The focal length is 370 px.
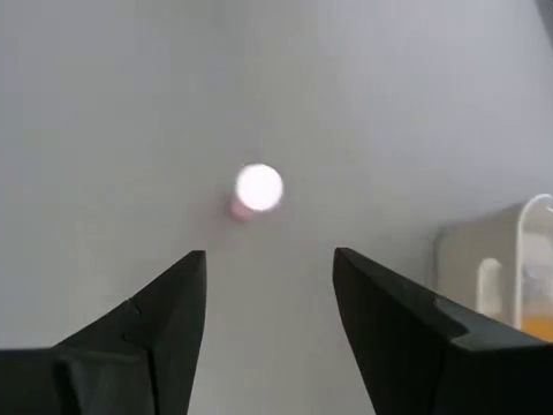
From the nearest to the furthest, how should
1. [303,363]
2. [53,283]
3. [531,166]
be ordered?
1. [53,283]
2. [303,363]
3. [531,166]

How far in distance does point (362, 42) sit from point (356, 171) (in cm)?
10.7

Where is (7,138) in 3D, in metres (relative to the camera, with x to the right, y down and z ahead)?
(-0.179, -0.046, 0.232)

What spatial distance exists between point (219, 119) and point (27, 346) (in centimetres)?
19.4

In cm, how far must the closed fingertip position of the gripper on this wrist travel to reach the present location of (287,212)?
16.1

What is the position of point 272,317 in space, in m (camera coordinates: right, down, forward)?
(-0.003, 0.074, 0.256)

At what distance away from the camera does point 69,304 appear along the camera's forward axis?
22.7 centimetres

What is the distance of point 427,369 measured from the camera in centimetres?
6.7

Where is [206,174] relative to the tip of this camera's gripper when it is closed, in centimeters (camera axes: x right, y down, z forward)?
(-5.0, -4.1, 15.0)

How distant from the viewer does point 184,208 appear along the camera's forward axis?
253 millimetres

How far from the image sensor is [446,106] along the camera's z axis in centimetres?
31.3

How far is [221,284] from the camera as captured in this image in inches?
9.90

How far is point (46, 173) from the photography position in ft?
0.772

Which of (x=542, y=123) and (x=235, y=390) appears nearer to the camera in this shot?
(x=235, y=390)

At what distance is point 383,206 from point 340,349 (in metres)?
0.107

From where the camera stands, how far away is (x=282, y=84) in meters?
0.284

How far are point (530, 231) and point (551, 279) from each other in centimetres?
5.8

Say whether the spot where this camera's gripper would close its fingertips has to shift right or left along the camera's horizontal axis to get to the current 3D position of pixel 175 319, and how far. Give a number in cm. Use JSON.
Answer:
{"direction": "left", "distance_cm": 1.9}

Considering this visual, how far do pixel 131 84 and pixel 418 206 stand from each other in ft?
0.754

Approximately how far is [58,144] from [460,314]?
25.5cm

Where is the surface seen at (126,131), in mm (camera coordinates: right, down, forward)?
(-105, -53, 251)

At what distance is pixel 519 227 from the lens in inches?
8.50

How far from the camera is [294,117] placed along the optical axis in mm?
282

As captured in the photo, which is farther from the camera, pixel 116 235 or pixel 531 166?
pixel 531 166

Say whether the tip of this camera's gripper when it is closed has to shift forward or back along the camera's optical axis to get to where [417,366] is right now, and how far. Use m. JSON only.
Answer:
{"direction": "back", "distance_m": 0.040}

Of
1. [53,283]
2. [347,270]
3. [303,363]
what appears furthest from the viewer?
[303,363]

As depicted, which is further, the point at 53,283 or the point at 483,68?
the point at 483,68
